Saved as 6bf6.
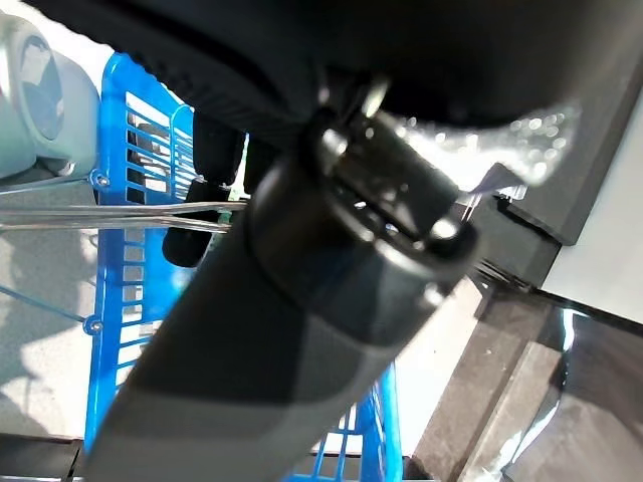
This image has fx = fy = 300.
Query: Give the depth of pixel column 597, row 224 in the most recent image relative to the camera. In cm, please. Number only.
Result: 59.2
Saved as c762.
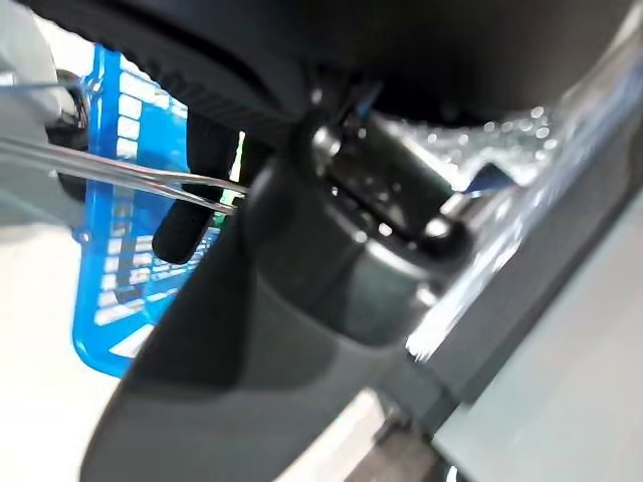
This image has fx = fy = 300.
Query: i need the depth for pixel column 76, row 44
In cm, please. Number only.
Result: 38.3
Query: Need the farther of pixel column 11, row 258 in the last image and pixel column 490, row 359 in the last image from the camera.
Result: pixel column 490, row 359 in the last image
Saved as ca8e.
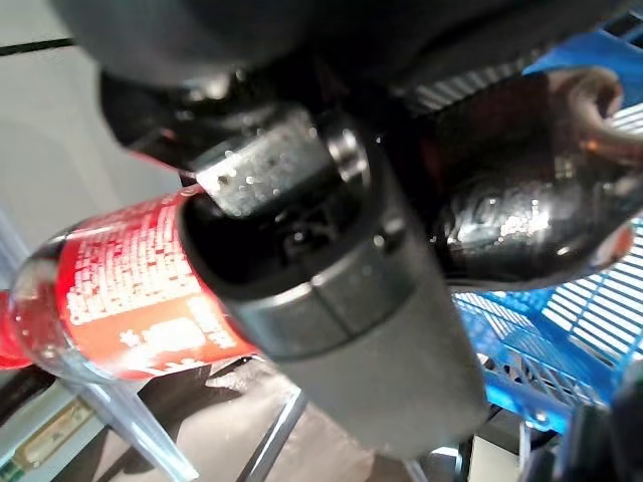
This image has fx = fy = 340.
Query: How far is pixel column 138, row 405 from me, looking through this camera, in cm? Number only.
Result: 50.9
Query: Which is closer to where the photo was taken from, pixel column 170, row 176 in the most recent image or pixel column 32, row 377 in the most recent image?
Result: pixel column 32, row 377 in the most recent image
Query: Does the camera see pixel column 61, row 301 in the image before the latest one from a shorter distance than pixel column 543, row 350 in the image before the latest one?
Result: yes
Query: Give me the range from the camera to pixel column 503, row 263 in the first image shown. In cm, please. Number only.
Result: 56.4
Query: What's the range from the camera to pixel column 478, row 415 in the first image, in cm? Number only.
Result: 73.1
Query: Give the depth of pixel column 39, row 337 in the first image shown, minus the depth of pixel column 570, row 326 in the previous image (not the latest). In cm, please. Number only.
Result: -24.7
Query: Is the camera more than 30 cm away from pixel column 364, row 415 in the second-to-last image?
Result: yes
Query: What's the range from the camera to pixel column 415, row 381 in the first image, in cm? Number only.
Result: 73.3
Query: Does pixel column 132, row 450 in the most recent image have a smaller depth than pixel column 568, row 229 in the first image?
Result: yes
